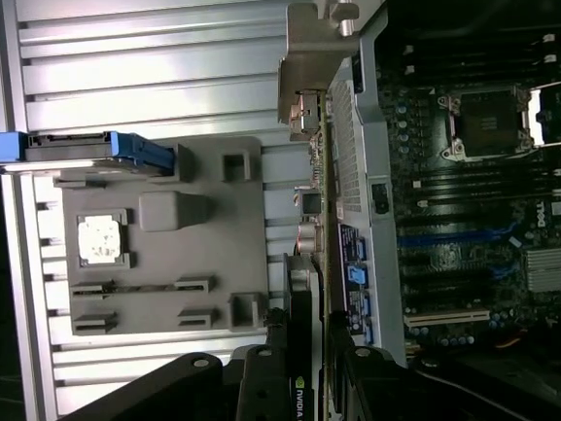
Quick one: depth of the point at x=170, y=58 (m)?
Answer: 0.418 m
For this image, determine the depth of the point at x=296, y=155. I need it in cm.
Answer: 41.8 cm
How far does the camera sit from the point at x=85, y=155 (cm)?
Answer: 27.0 cm
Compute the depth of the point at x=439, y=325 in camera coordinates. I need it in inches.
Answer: 15.7 in
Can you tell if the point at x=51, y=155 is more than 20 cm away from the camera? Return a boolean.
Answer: true
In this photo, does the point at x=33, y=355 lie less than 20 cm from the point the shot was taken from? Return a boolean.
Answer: false
